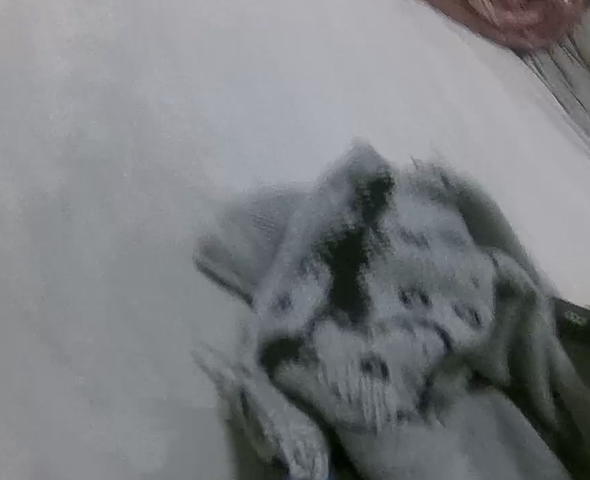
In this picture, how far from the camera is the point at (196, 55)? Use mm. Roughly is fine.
Roughly 307 millimeters.
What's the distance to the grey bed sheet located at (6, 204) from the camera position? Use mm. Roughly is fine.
Roughly 171 millimeters.
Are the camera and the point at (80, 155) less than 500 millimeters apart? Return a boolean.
True
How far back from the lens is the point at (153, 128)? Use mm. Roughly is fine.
Roughly 239 millimeters.
